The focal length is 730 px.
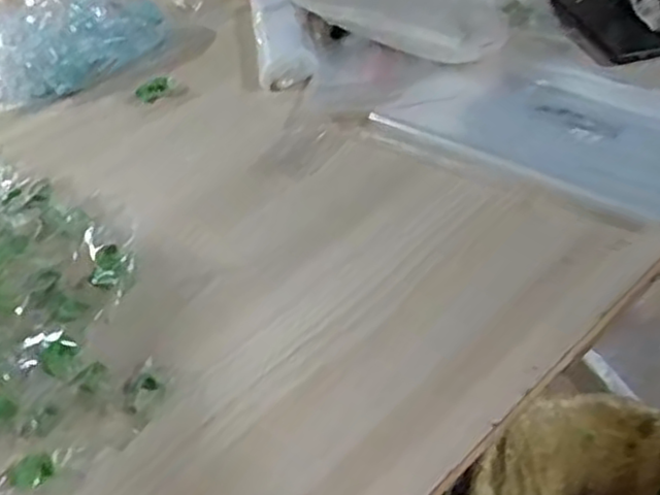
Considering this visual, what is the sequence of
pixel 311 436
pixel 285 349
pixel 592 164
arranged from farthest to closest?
1. pixel 592 164
2. pixel 285 349
3. pixel 311 436

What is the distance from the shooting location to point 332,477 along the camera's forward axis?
1.558 feet

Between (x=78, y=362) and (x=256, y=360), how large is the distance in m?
0.13

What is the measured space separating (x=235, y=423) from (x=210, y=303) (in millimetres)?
127

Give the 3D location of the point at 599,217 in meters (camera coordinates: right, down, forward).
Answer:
(0.221, -0.025, 0.596)

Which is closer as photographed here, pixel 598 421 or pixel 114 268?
pixel 598 421

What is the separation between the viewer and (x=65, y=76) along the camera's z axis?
0.86m

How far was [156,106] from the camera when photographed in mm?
839

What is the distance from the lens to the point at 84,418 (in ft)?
1.69

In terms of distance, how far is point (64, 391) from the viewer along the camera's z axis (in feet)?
1.72

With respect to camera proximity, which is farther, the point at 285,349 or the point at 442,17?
the point at 442,17

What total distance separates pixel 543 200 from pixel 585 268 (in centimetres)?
7.3

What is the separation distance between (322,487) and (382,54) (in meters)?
0.50

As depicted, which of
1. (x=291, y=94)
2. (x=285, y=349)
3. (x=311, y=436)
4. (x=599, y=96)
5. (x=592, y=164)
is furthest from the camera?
(x=291, y=94)

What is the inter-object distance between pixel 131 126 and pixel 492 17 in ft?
1.36

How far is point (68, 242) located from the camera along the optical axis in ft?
2.11

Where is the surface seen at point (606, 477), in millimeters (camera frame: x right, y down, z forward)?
(200, 166, 525)

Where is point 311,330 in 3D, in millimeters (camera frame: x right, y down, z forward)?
(-14, 65, 578)

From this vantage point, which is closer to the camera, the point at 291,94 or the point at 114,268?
the point at 114,268

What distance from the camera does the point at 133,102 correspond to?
844mm

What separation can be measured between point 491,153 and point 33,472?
0.45 metres

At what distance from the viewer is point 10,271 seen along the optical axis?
0.60 metres

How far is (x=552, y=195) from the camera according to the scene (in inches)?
24.31
